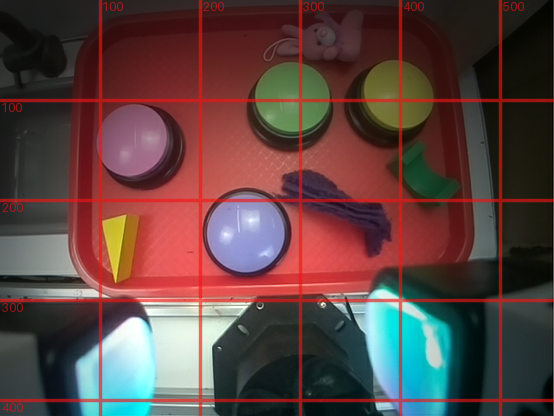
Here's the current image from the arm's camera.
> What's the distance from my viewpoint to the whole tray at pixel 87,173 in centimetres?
29.2 cm
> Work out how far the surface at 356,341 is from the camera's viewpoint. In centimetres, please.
26.8 cm
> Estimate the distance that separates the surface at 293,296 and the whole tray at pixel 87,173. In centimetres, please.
24.6 cm
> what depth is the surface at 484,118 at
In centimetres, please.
31.0 cm
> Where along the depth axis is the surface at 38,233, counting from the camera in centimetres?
29.2 cm
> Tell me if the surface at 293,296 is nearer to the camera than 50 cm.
yep
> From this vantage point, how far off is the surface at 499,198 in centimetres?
30.1 cm
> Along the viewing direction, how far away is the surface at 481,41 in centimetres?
26.2 cm
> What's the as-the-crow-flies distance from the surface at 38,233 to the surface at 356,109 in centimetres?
35.9 cm
